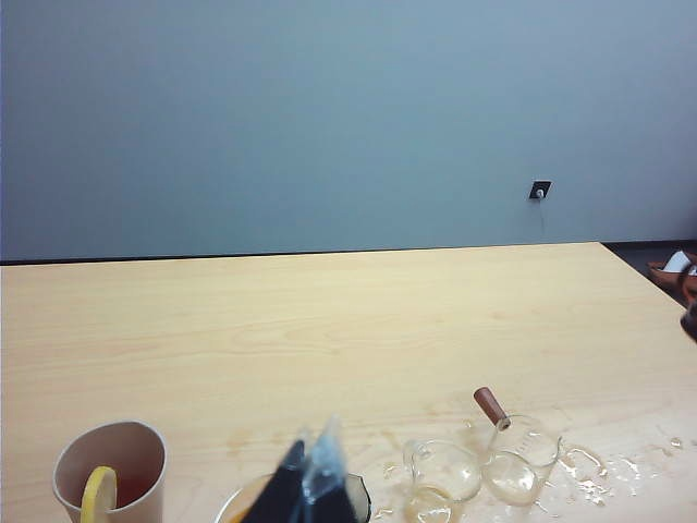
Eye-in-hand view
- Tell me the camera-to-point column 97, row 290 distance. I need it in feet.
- 2.1 feet, roughly.
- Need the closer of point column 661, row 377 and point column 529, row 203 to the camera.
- Looks like point column 661, row 377.
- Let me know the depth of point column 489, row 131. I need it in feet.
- Looks like 6.9 feet.
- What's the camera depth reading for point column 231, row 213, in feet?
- Somewhere near 6.3 feet.
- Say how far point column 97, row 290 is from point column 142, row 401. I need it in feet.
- Straight line: 0.7 feet.
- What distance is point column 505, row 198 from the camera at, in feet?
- 7.7 feet, roughly.
